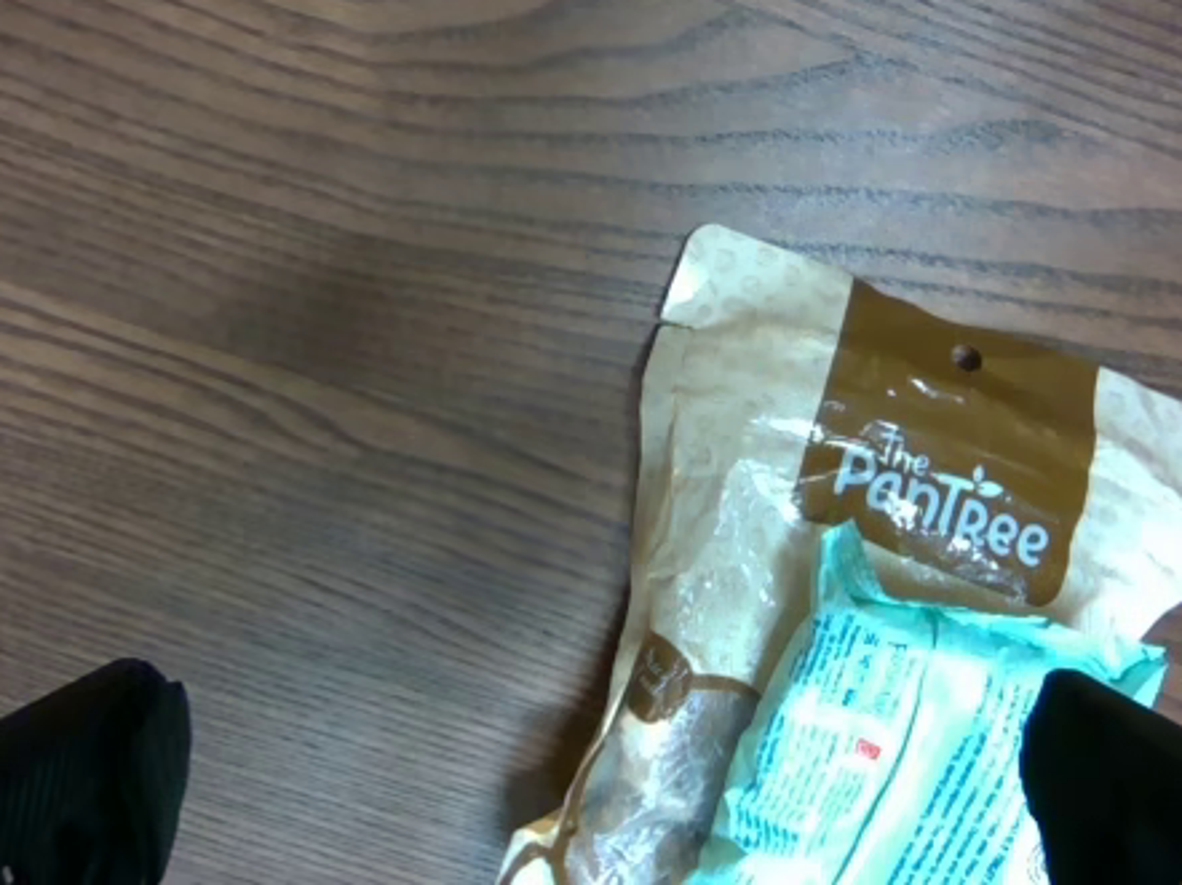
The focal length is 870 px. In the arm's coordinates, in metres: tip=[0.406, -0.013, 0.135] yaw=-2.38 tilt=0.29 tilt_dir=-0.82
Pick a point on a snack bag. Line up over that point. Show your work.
Snack bag: at (1022, 474)
Spot straight below the gripper: (584, 442)
Error right in the picture ≈ 0.106 m
Error up in the picture ≈ -0.002 m
Picture right, in the arm's axes = (cos(yaw), sin(yaw)) = (cos(-2.38), sin(-2.38)) = (-0.724, -0.690)
Picture up, in the arm's axes = (-sin(yaw), cos(yaw)) = (0.690, -0.724)
Move = error right × picture right + error up × picture up = 0.106 × (-0.724, -0.690) + (-0.002) × (0.690, -0.724) = (-0.078, -0.072) m
New position = tip + move = (0.406, -0.013) + (-0.078, -0.072) = (0.328, -0.085) m
Length of the move = √((-0.078)² + (-0.072)²) = 0.106 m
Lined up before the move (within 0.02 m)? 0.106 ≥ 0.02, so no
